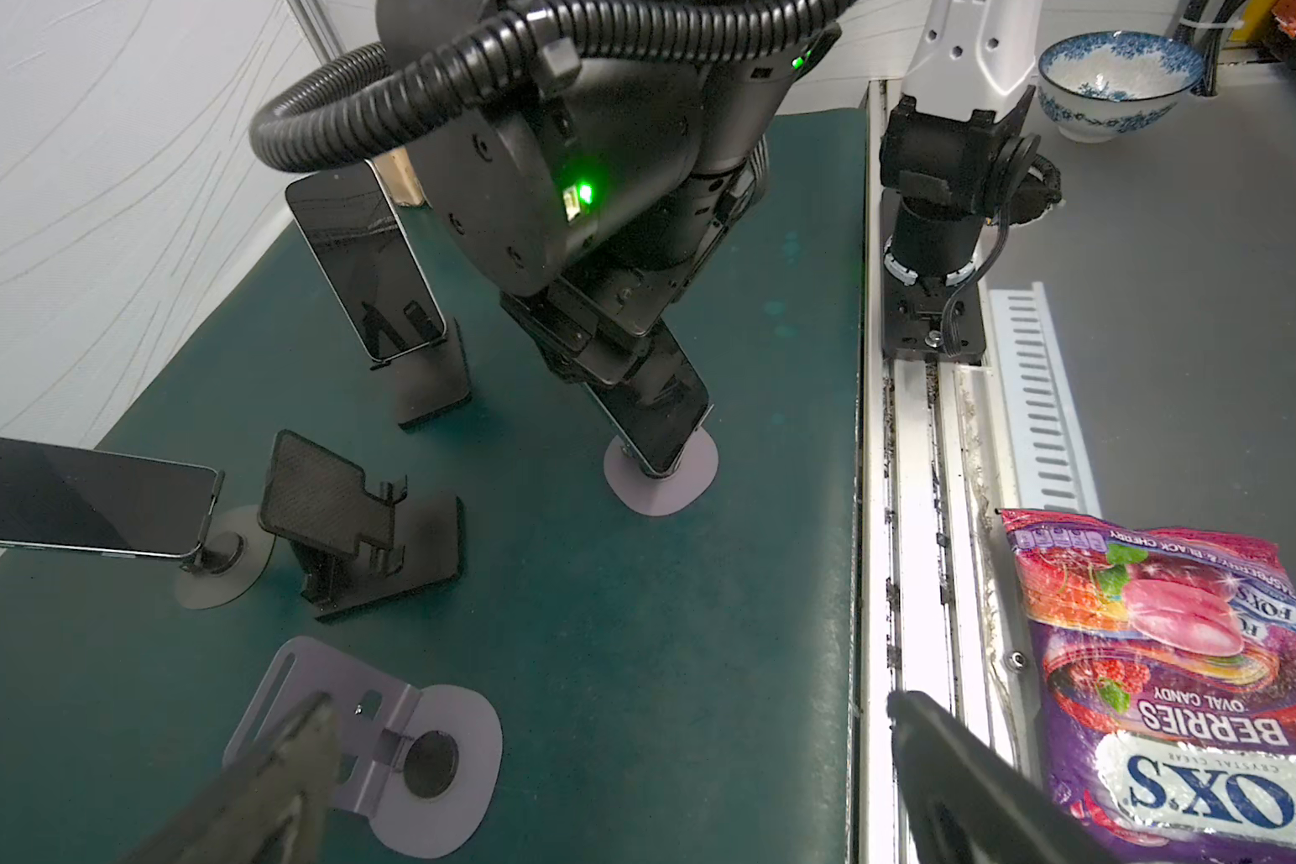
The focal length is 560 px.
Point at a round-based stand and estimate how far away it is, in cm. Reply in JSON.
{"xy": [654, 496], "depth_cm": 41.3}
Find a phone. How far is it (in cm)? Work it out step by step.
Pixel: (11, 493)
Edge pixels: (58, 548), (66, 447)
Size in pixels = √((66 - 58)² + (548 - 447)²) = 101 px
Actual size ≈ 6.8 cm
Depth = focal length · actual size / size in pixels = 560 · 6.8 / 101 = 37.7 cm
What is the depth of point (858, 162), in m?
0.59
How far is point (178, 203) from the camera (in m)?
0.65
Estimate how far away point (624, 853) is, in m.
0.30
